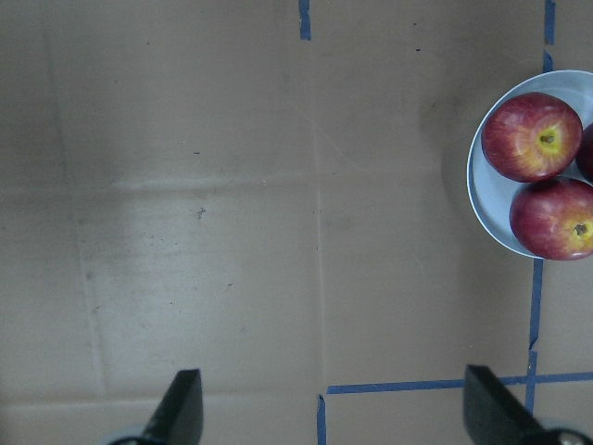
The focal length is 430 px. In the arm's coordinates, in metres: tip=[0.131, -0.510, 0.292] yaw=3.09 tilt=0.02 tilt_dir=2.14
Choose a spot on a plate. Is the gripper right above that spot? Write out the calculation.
Plate: pixel (491, 190)
Spot straight below the gripper: (309, 246)
Error right in the image: about 0.183 m
Error up in the image: about 0.055 m
Image right, in the arm's axes = (cos(yaw), sin(yaw)) = (cos(3.09), sin(3.09)) = (-0.999, 0.052)
Image up, in the arm's axes = (-sin(yaw), cos(yaw)) = (-0.052, -0.999)
Move = error right * image right + error up * image up = 0.183 * (-0.999, 0.052) + 0.055 * (-0.052, -0.999) = (-0.186, -0.045) m
Goal = tip + move = (0.131, -0.510) + (-0.186, -0.045) = (-0.055, -0.555) m
Distance to move = sqrt((-0.186)^2 + (-0.045)^2) = 0.191 m
Lined up (within 0.02 m)? 0.191 >= 0.02, so no
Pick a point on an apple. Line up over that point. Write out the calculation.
Apple: pixel (532, 134)
Spot straight below the gripper: (309, 246)
Error right in the image: about 0.188 m
Error up in the image: about 0.104 m
Image right, in the arm's axes = (cos(yaw), sin(yaw)) = (cos(3.09), sin(3.09)) = (-0.999, 0.052)
Image up, in the arm's axes = (-sin(yaw), cos(yaw)) = (-0.052, -0.999)
Move = error right * image right + error up * image up = 0.188 * (-0.999, 0.052) + 0.104 * (-0.052, -0.999) = (-0.193, -0.094) m
Goal = tip + move = (0.131, -0.510) + (-0.193, -0.094) = (-0.062, -0.604) m
Distance to move = sqrt((-0.193)^2 + (-0.094)^2) = 0.215 m
Lined up before moving (within 0.02 m)? 0.215 >= 0.02, so no
